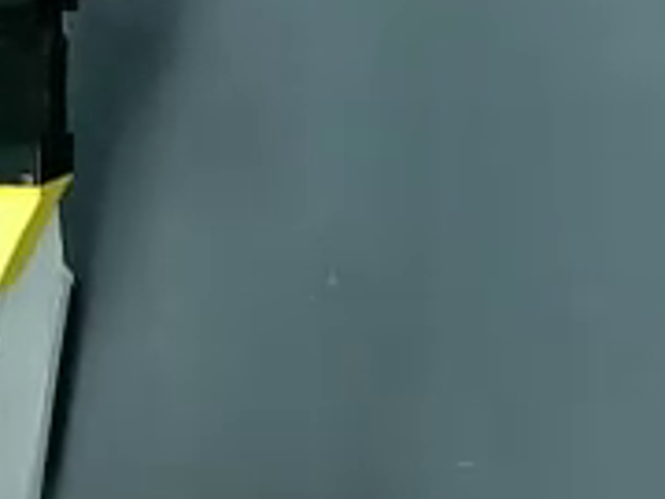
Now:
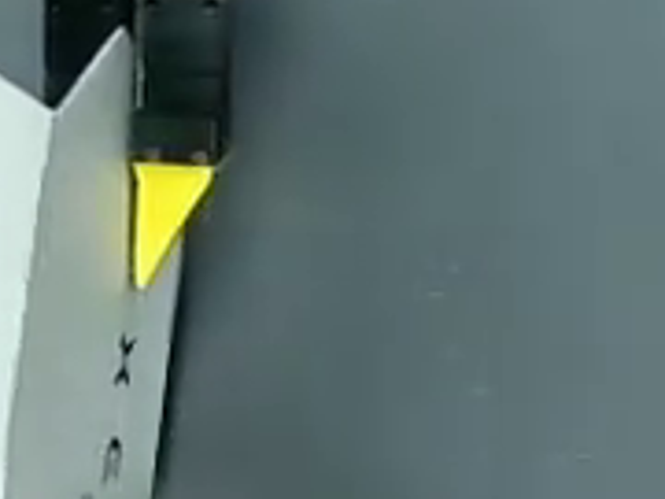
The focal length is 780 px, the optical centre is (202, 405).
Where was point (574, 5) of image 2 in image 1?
[477, 21]
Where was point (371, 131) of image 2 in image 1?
[264, 149]
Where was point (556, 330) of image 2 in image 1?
[446, 337]
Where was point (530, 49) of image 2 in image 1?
[428, 66]
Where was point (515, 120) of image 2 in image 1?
[409, 134]
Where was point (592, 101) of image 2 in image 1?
[492, 113]
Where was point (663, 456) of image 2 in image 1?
[563, 462]
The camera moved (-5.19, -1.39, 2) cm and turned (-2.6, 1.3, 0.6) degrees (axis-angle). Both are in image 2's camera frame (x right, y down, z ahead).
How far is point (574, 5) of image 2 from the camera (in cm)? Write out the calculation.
In image 1: (477, 21)
Lens distortion: too large to triangulate
Depth by eye ≈ 30.3 cm
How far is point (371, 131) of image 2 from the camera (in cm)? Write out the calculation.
In image 1: (264, 149)
Lens distortion: too large to triangulate
Depth by eye ≈ 30.5 cm
